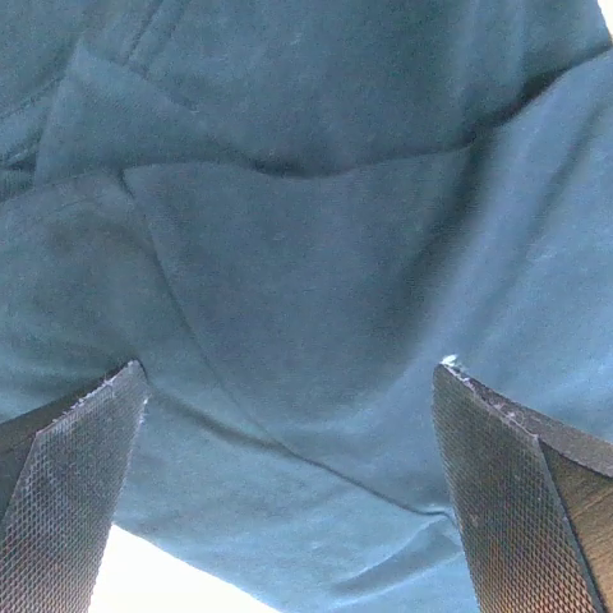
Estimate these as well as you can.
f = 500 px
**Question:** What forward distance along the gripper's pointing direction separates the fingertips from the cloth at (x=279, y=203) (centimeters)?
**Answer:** 3.2 centimeters

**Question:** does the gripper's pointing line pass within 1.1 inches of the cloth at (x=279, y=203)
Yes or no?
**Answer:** No

